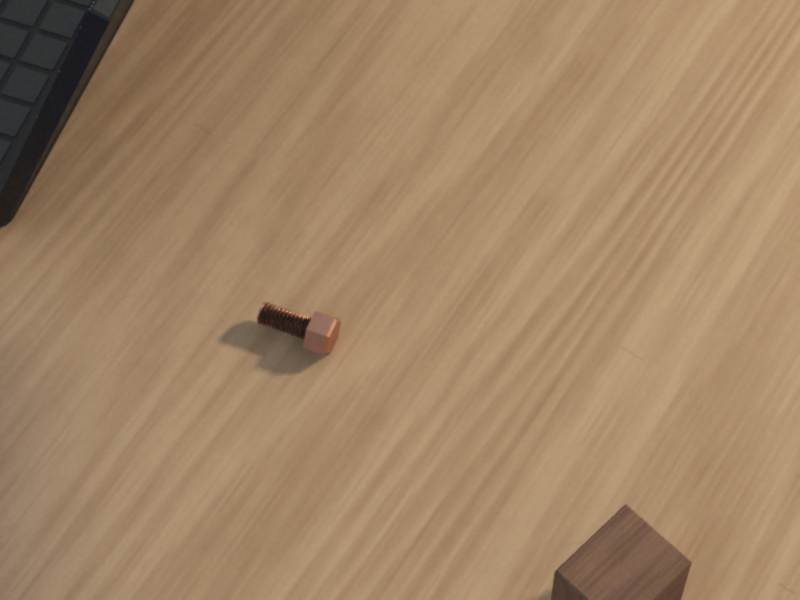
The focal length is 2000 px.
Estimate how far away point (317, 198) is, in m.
0.86
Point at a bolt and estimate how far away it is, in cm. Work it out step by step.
Position in the image: (303, 327)
Edges: (258, 312), (337, 338)
Size in the image = sqrt((337 - 258)**2 + (338 - 312)**2) = 83 px
True size ~ 3.4 cm
Distance = focal length * true size / size in the image = 2000 * 3.4 / 83 = 81.9 cm
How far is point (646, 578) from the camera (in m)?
0.71
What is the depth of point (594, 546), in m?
0.72
